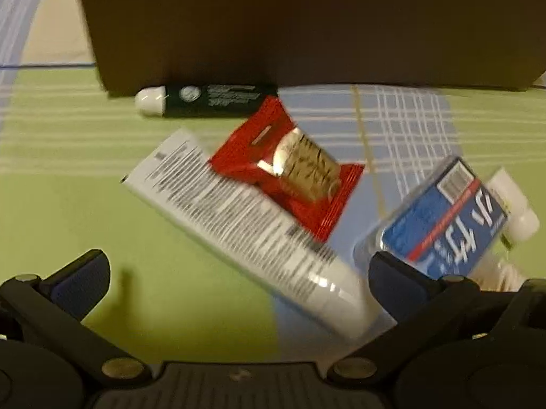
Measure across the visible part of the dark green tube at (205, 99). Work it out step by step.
Physical span ≈ 1.9 cm
Edges: (205, 84), (205, 118)
Apparent span = 118 − 84 = 34 px
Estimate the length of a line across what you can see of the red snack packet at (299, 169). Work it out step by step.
Physical span ≈ 6.7 cm
Edges: (237, 129), (347, 200)
Apparent span = √((347 − 237)² + (200 − 129)²) = 131 px
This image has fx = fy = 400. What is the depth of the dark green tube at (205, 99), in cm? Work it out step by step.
Depth = focal length × physical span / apparent span = 400 × 1.9 / 34 = 22.4 cm
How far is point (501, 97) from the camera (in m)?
0.270
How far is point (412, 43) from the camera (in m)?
0.210
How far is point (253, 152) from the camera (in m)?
0.190
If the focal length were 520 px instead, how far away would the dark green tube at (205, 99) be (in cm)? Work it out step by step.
Depth = focal length × physical span / apparent span = 520 × 1.9 / 34 = 29.1 cm
